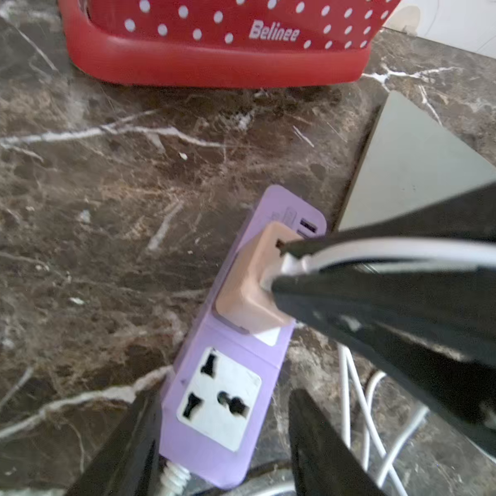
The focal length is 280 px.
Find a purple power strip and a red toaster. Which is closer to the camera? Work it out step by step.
Purple power strip: pixel (218, 463), depth ≈ 12.8 cm
Red toaster: pixel (213, 44), depth ≈ 19.9 cm
Comparison: 12.8 < 19.9
Closer to the camera: purple power strip
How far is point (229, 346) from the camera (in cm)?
14.6
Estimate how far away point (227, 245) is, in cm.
19.9
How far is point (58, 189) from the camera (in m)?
0.178
